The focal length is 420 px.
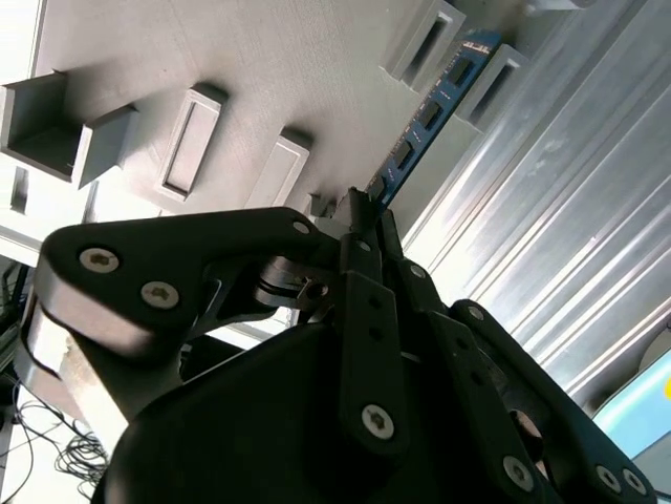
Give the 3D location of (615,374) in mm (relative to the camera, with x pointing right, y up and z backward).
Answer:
(210, -94, -306)

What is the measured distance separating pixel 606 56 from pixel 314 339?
8.26 inches

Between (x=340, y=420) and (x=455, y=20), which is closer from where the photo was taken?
(x=340, y=420)

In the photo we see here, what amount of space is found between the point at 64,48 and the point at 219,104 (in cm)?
7.8

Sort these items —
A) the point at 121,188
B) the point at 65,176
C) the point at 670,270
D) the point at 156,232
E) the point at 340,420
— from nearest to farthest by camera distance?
the point at 340,420 < the point at 156,232 < the point at 65,176 < the point at 121,188 < the point at 670,270

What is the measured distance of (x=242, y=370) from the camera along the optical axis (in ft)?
0.236

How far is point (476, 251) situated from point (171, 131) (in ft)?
0.613

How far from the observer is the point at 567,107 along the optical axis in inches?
8.34

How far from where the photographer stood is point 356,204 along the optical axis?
156 millimetres

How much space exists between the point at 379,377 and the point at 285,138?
0.506 ft

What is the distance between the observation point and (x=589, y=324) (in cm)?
28.4

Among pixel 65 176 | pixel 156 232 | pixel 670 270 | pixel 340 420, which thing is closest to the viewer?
pixel 340 420

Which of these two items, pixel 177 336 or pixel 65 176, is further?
pixel 65 176

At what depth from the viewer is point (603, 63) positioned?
20.1 cm

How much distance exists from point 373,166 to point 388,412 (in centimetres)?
16.9

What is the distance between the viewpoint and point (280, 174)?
8.46 inches

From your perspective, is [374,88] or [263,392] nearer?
[263,392]

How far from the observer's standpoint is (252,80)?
0.656ft

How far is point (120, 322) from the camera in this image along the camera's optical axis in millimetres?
69

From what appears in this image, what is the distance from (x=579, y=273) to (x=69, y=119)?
1.009 ft

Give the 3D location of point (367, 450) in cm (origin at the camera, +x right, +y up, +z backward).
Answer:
(0.5, -3.0, -6.1)

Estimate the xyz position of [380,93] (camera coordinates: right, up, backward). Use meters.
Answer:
(0.022, 0.076, -0.204)

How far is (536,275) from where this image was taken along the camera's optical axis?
264mm
